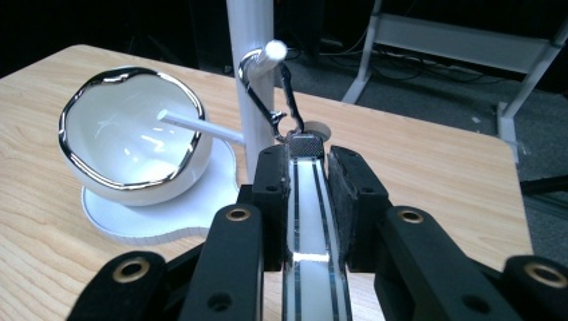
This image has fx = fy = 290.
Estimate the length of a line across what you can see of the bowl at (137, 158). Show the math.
Real span ≈ 12.5 cm
Opposite edges: (135, 67), (135, 205)
Apparent span = 205 - 67 = 138 px
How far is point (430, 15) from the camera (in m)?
1.480
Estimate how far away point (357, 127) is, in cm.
40.4
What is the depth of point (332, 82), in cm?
169.2
